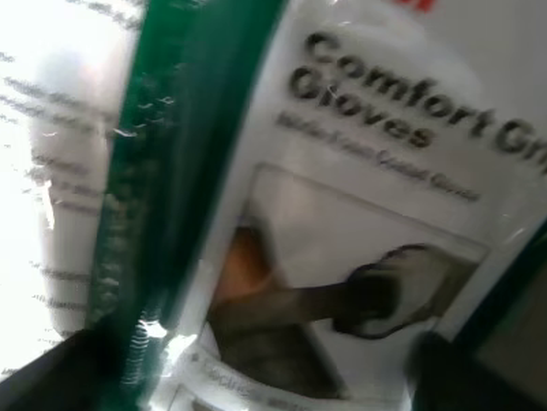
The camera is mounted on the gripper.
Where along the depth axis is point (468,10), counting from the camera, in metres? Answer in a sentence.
Looking through the camera, point (468,10) is about 0.067 metres away.
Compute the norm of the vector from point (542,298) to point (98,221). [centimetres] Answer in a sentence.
From point (542,298) to point (98,221) it is 9.0 centimetres.
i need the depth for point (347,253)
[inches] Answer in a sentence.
The depth of point (347,253) is 3.0 inches.
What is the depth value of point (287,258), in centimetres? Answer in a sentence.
The z-distance from the camera to point (287,258) is 7.6 centimetres.
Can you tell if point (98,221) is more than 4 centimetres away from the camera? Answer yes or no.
Yes.
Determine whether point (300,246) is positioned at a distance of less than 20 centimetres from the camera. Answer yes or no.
Yes.
